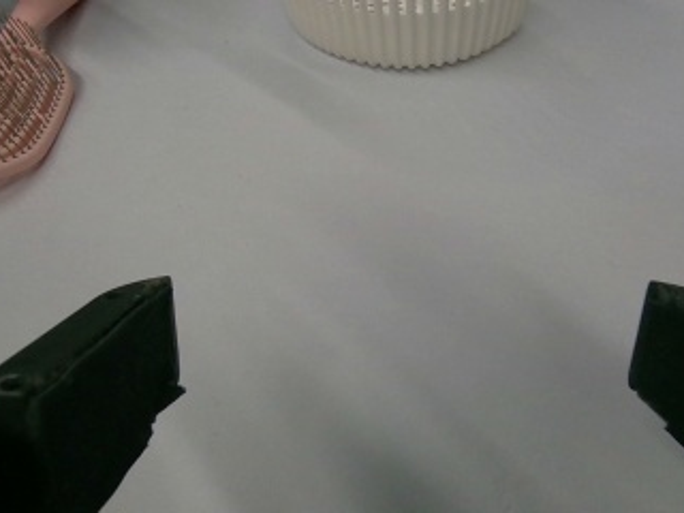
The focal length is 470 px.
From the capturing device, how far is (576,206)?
17.7cm

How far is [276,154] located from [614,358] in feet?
0.52

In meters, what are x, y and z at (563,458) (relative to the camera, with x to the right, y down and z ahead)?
(0.062, 0.056, 0.127)

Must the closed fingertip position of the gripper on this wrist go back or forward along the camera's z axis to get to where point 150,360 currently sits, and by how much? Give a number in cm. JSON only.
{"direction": "back", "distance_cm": 3.7}

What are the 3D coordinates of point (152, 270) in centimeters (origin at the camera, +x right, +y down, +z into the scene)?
(-7.6, 0.6, 18.8)

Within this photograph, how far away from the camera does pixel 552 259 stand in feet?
0.54

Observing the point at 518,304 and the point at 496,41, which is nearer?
the point at 518,304

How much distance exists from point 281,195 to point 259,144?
0.122 ft

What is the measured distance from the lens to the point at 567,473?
0.408ft

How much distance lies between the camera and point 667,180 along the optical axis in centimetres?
17.8

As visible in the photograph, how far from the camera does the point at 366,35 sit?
0.23m

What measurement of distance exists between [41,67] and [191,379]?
22.5 centimetres

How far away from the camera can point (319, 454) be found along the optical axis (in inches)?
5.40

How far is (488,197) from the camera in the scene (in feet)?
0.61

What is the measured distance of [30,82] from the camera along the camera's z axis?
0.862ft

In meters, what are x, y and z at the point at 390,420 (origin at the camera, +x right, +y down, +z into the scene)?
(0.015, 0.050, 0.140)

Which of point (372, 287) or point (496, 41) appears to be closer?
point (372, 287)

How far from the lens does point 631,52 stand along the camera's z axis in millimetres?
227

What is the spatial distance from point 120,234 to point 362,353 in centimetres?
12.0

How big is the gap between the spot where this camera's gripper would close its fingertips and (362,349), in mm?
50

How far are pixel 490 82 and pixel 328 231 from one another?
118mm

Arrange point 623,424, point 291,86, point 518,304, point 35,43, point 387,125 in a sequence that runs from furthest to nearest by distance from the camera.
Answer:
point 35,43 > point 291,86 > point 387,125 > point 518,304 > point 623,424

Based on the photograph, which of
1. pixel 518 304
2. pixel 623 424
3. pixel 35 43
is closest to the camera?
pixel 623 424

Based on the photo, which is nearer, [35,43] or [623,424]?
[623,424]

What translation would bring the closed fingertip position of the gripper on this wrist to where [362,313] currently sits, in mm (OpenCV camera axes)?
(-5, 13, 51)

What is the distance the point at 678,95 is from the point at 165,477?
25.7 cm

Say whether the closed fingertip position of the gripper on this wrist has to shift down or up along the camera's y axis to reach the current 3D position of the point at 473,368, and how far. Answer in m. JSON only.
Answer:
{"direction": "down", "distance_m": 0.029}
